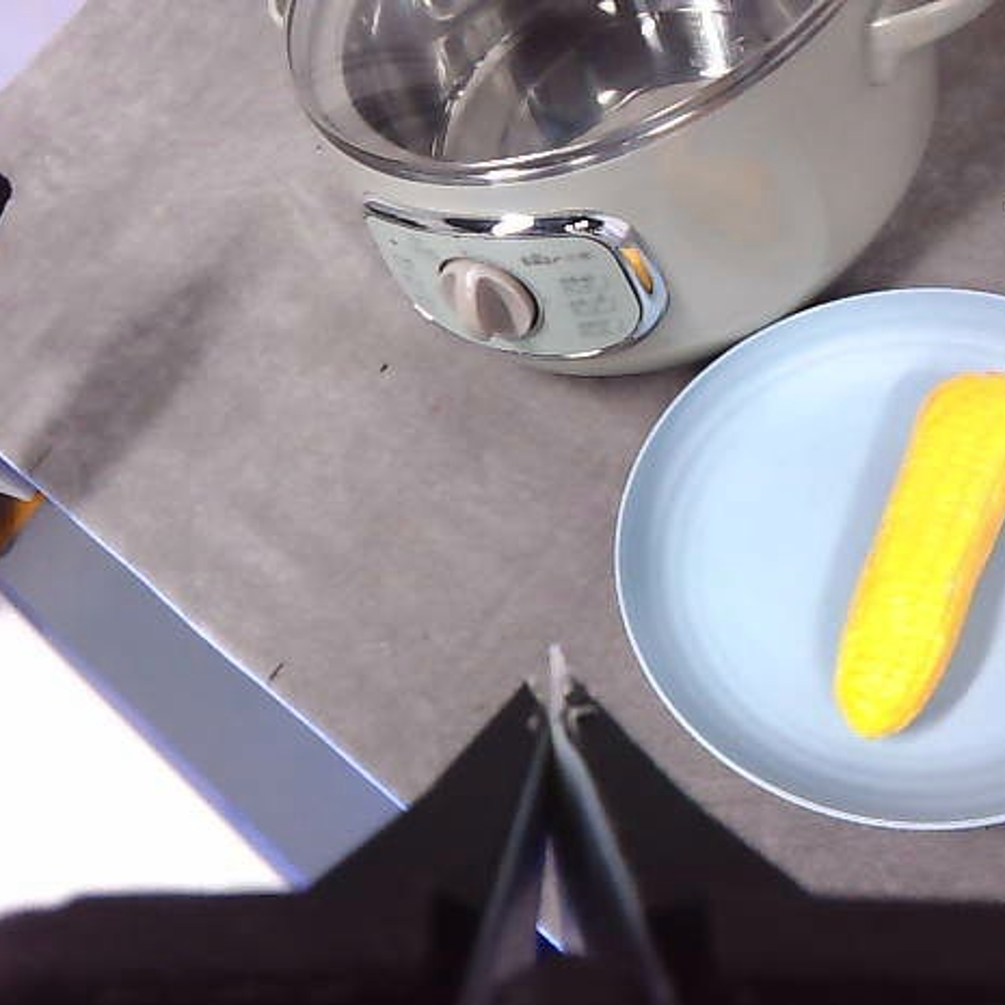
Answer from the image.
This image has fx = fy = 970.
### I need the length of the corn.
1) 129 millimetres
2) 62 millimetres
1

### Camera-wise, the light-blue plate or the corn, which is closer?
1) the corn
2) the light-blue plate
1

